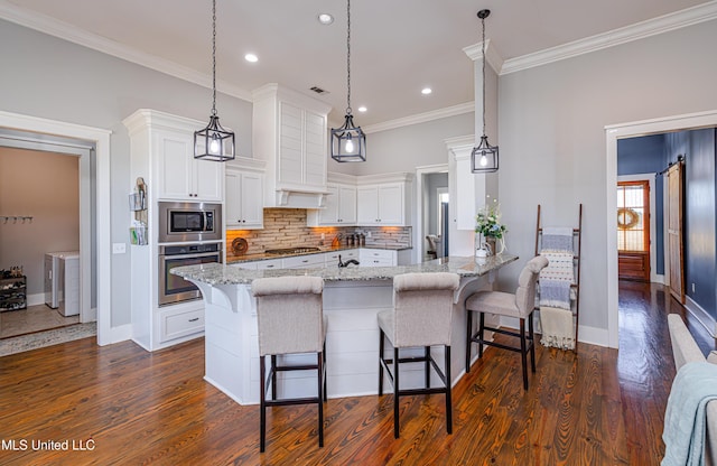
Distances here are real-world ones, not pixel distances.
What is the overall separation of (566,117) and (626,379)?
2778mm

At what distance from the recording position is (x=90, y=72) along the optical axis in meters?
3.62

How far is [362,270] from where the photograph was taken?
2.48 meters

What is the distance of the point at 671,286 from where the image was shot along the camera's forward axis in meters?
6.02

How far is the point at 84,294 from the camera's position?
4.41 metres

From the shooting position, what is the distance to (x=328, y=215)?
6195 millimetres

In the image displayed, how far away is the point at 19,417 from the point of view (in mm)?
2355

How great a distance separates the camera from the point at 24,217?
520 centimetres

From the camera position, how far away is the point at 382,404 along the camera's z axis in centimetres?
247

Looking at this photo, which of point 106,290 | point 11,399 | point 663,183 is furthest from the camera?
point 663,183

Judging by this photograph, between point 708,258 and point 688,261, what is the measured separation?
3.94ft

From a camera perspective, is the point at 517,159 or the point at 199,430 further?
the point at 517,159

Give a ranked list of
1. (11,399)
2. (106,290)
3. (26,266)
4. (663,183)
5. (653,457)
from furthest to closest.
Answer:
(663,183)
(26,266)
(106,290)
(11,399)
(653,457)

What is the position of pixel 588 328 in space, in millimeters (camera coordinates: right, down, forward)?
(2601, 1082, 3756)

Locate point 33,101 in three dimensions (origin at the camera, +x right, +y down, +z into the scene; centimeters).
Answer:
(-322, -130, 329)

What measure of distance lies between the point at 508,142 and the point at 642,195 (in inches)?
206

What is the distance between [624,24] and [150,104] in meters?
5.34

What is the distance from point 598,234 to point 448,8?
2861 mm

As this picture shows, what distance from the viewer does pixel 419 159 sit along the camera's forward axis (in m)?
6.29

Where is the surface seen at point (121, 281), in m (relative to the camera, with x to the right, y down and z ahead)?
(-2.78, 0.57, 3.91)

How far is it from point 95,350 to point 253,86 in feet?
12.7

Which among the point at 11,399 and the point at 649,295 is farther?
the point at 649,295

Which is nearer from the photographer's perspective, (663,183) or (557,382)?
(557,382)
